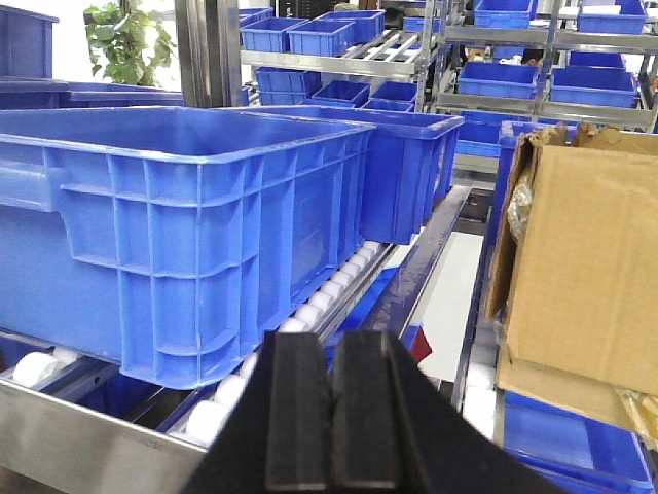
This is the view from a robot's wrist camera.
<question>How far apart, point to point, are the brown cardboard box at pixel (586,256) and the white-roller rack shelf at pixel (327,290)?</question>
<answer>11.0 inches</answer>
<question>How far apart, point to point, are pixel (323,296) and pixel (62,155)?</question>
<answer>11.6 inches</answer>
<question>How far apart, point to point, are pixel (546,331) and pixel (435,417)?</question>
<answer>12.6 inches</answer>
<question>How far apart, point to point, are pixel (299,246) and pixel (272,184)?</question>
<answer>4.2 inches</answer>
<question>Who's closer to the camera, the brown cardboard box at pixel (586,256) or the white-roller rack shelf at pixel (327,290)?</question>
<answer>the brown cardboard box</answer>
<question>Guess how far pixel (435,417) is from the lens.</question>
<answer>3.3 inches</answer>
